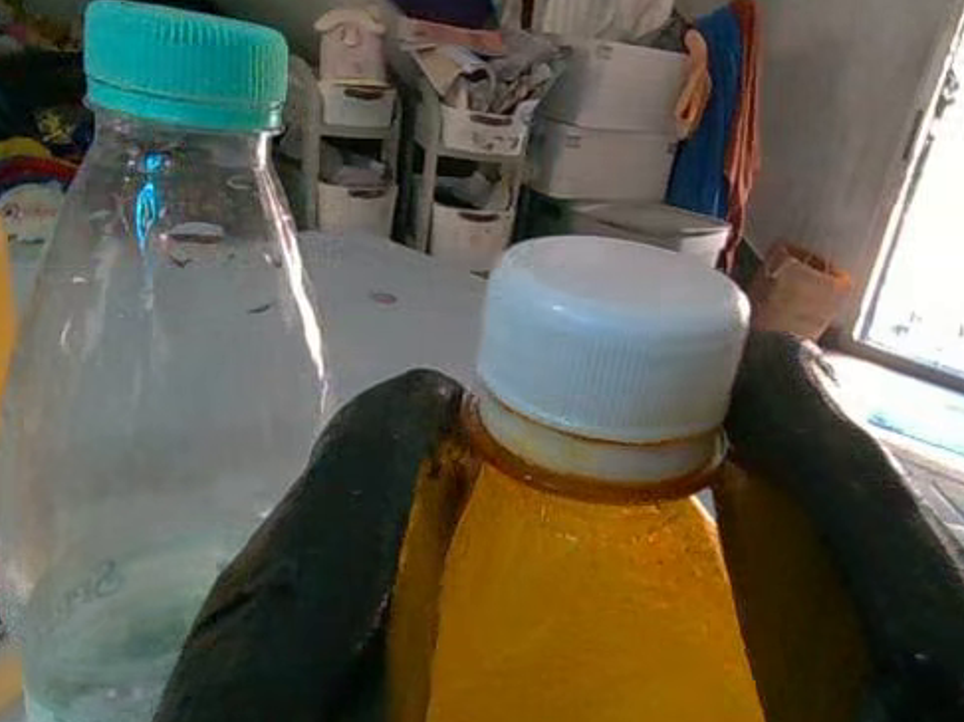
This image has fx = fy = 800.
gripper aperture needed for the white cap at 609,338? Answer in cm. Roughly is fine. -> 3
Tell me the distance from the viewpoint to the white cap at 609,338. Answer in cm. Roughly is fine. -> 8
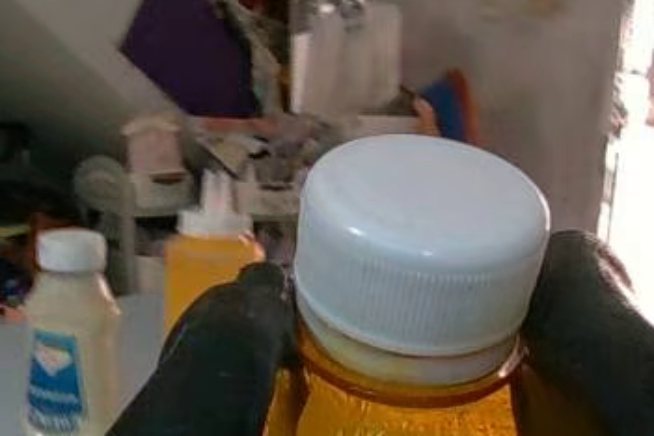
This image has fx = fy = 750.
Tell me the distance from the viewpoint to the white cap at 423,230. Answer in cm. Roughly is fine. -> 7
